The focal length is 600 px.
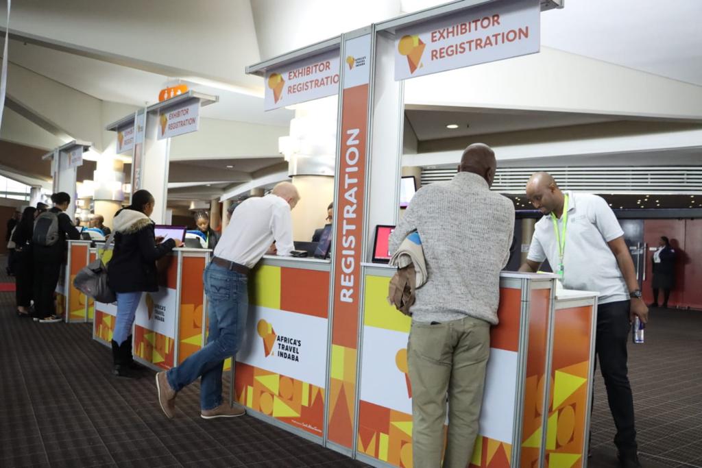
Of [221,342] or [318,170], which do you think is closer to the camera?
[221,342]

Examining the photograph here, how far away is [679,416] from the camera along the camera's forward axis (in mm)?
4219

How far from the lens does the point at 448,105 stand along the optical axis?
8.90 metres

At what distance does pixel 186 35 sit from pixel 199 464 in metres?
7.36

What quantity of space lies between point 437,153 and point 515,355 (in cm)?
1077

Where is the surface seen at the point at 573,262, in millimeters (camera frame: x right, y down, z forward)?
(1164, 151, 3125)

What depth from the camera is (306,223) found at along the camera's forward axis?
8.34 meters

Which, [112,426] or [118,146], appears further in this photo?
[118,146]

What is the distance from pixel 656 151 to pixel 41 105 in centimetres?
1154

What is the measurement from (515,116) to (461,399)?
8.57m

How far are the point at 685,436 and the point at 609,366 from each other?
1205 millimetres

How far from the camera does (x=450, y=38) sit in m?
2.97

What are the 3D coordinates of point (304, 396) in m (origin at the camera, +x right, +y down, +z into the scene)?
(-0.27, 0.94, 3.46)

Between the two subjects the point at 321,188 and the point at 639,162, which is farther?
the point at 639,162

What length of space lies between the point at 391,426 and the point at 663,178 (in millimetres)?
10177

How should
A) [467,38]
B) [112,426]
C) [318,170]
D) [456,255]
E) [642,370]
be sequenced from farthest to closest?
[318,170] → [642,370] → [112,426] → [467,38] → [456,255]

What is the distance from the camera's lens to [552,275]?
8.21 feet

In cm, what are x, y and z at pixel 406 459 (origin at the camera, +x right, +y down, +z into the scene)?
(26, 107, 283)

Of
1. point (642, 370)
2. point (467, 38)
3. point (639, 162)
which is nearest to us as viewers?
point (467, 38)

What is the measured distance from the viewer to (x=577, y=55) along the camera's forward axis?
8.32m

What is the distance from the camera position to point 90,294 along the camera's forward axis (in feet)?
15.7

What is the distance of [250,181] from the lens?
70.7 feet

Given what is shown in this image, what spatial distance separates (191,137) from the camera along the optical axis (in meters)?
14.9
